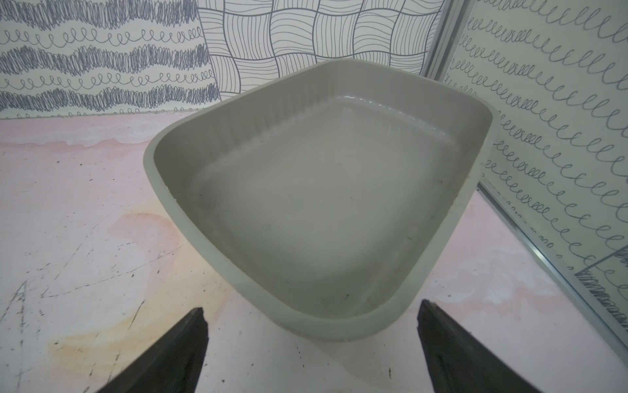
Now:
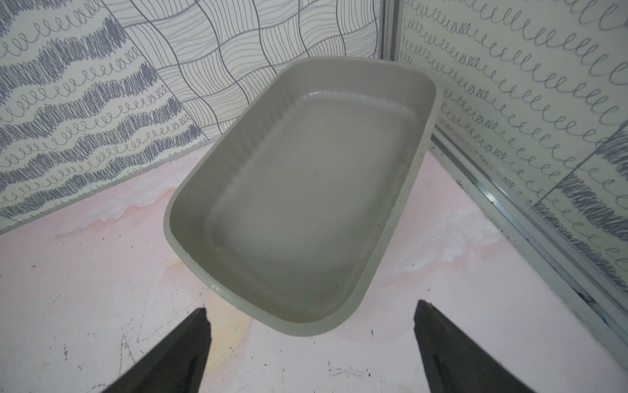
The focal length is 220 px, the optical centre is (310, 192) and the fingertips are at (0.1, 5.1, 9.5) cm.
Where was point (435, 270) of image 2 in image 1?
[478, 309]
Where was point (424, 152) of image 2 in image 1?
[476, 176]
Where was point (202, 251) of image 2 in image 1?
[184, 203]
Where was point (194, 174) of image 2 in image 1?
[204, 113]
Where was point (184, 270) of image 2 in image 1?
[147, 223]
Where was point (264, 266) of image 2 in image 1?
[255, 245]
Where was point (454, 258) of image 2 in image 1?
[501, 301]
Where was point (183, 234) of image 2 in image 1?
[167, 173]
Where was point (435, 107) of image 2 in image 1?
[489, 136]
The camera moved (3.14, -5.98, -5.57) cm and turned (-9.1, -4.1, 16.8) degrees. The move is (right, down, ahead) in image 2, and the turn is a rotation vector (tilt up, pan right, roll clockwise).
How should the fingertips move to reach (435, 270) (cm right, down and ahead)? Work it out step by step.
Match in image 1: (478, 309)
Lens distortion: small
Without the rotation = (478, 309) rotated by (9.1, 4.1, -16.8) degrees = (517, 219)
Disparity in x = 517 − 435 = 82 px
Pixels from centre = 517 − 310 = 207 px
Depth = (focal length × move right − pixels from centre × move ahead) ÷ disparity = (220 × 3.14 − 207 × (-5.57)) ÷ 82 = (690.8 − (-1152.99)) ÷ 82 = 1843.79 ÷ 82 = 22.5 cm
Right of the camera ≈ 12.9 cm
Down from the camera ≈ 7.4 cm
Offset = (right, down, depth) − fingertips = (12.9, 7.4, 22.5) − (0.1, 5.1, 9.5) = (12.8, 2.3, 13.0) cm
Between the fingers? no
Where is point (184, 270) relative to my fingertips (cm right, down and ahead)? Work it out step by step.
Match in image 1: (147, 223)
Lens distortion: small, but non-square pixels can throw off triangulation
Depth by eye ≈ 29.1 cm
Right of the camera ≈ -16.8 cm
Down from the camera ≈ 9.7 cm
Offset = (right, down, depth) − fingertips = (-16.8, 9.7, 29.1) − (0.1, 5.1, 9.5) = (-16.9, 4.6, 19.6) cm
Between the fingers? no
